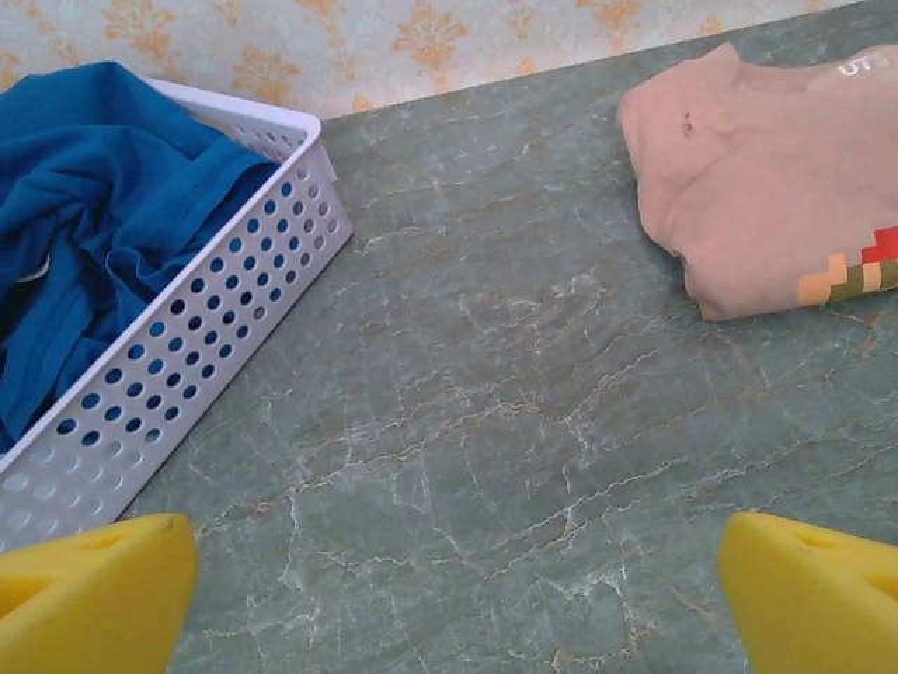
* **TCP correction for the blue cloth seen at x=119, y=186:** left by 0.212 metres; up by 0.005 metres
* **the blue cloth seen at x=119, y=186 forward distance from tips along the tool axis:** 0.280 metres
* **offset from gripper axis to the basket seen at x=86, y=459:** left by 0.180 metres; down by 0.099 metres
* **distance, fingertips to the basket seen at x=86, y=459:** 0.250 metres
